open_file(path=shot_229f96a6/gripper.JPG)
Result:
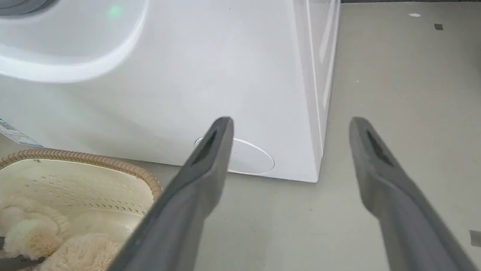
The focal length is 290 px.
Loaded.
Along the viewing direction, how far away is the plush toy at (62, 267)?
About 363 mm.

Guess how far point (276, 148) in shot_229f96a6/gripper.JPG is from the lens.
It's about 366 mm away.

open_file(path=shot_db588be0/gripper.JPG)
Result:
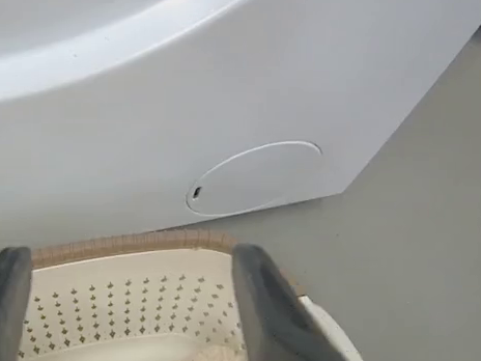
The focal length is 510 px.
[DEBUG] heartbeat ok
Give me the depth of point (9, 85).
249 mm, roughly.

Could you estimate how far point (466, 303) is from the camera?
The camera is 516 mm from point (466, 303).

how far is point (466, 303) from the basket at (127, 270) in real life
About 347 mm, straight-line.

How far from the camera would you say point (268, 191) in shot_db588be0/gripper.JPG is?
456 mm from the camera.

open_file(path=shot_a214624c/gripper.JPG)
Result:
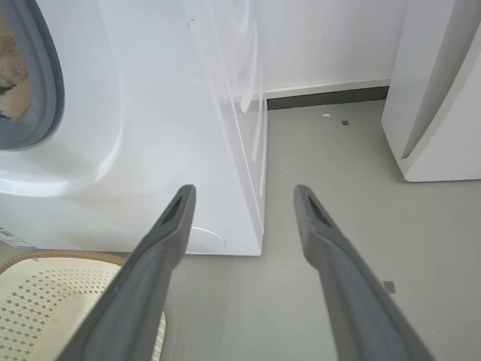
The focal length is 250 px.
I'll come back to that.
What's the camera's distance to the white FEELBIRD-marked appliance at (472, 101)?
Somewhere near 354 mm.

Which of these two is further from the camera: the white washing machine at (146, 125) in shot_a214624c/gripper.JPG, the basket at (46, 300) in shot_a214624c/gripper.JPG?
Probably the basket.

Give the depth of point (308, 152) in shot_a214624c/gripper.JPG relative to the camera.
About 663 mm from the camera.

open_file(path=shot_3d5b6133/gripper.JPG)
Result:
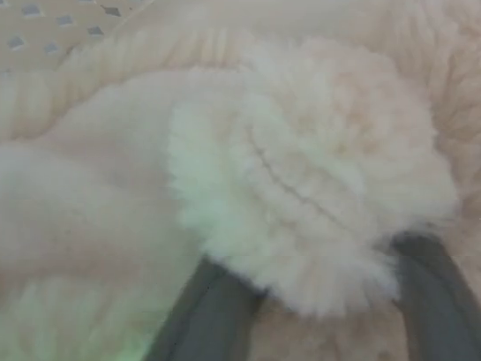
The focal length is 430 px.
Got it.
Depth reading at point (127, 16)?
About 191 mm.

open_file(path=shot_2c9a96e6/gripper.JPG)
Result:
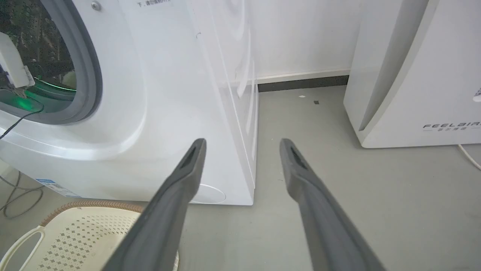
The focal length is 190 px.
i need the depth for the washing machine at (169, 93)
I'd say 221 mm.

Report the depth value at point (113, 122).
I'd say 303 mm.

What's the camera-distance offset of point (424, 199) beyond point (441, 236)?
55 mm behind.

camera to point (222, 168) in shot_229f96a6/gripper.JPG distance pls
Around 95 mm.

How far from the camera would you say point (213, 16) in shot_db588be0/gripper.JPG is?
About 258 mm.

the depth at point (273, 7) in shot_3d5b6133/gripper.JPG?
Depth: 193 mm.

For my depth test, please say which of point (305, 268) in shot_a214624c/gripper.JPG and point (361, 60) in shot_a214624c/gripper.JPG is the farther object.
That's point (361, 60) in shot_a214624c/gripper.JPG.

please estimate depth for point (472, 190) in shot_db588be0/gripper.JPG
The depth is 595 mm.

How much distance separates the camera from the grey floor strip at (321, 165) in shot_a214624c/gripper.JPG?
Somewhere near 622 mm.

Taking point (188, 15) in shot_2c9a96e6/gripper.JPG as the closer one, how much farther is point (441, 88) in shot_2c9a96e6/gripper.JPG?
About 186 mm further away.

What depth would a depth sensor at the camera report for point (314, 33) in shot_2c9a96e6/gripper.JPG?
I'd say 615 mm.

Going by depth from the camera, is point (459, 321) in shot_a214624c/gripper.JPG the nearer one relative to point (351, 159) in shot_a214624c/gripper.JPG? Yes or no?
Yes.

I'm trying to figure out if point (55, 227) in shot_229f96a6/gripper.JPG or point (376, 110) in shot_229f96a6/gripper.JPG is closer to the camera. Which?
It's point (55, 227) in shot_229f96a6/gripper.JPG.

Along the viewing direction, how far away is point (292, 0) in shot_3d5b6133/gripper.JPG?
Close to 190 mm.

